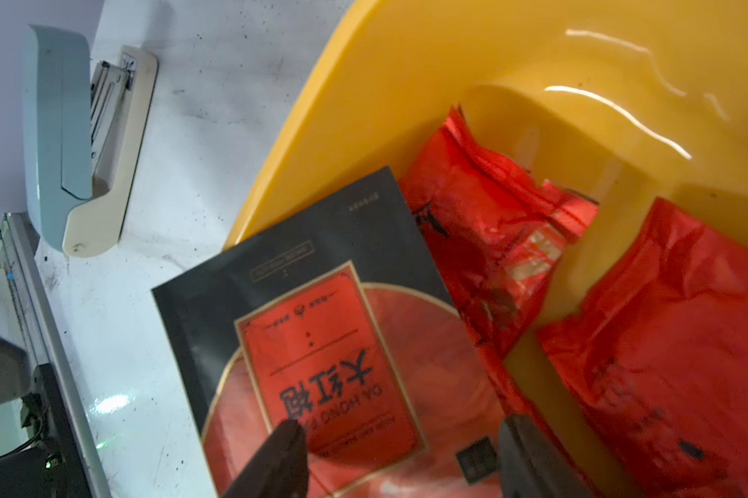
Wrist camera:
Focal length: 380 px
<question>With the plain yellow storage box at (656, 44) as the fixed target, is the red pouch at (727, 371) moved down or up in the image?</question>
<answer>up</answer>
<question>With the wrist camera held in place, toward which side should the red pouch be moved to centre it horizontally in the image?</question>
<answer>left</answer>
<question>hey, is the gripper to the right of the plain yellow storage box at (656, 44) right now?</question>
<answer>no</answer>
